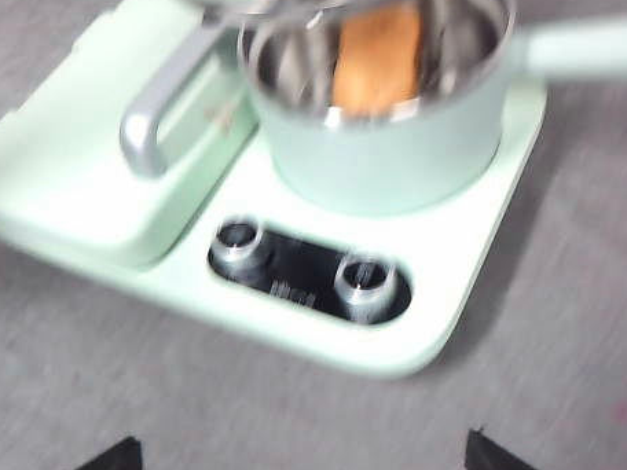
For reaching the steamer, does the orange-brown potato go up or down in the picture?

down

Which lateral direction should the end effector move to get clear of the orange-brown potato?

left

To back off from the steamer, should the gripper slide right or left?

left

